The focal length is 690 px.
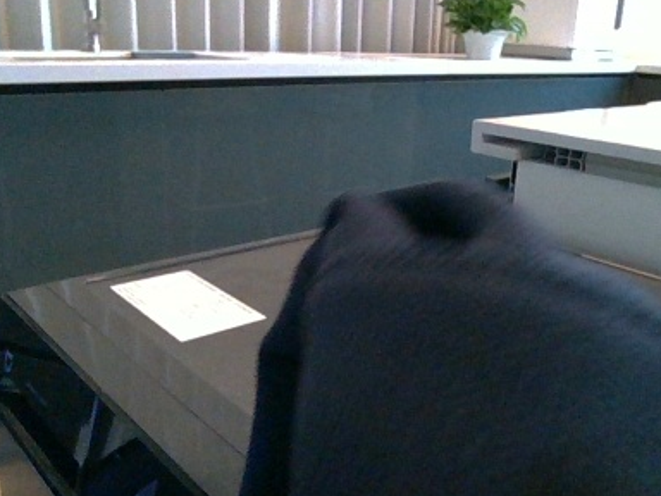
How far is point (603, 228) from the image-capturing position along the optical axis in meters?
0.757

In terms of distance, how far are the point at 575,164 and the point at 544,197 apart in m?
0.058

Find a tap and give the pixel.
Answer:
[92, 31]

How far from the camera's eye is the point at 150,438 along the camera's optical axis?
15.18 inches

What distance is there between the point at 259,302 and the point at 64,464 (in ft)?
0.602

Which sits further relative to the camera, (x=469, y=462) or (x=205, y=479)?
(x=205, y=479)

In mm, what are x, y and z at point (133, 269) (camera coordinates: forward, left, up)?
(626, 176, -19)

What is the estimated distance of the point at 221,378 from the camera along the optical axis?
0.446 m

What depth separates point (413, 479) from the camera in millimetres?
73

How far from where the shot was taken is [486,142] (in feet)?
2.816

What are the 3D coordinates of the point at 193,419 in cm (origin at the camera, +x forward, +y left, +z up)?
(40.0, 7.8, -9.8)

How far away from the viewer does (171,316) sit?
53.6 cm

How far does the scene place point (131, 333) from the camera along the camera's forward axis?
50.5 cm

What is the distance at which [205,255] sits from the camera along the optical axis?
663mm

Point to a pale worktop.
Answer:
[164,69]

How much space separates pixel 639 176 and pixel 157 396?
546 mm

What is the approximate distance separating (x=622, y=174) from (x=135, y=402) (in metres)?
0.559
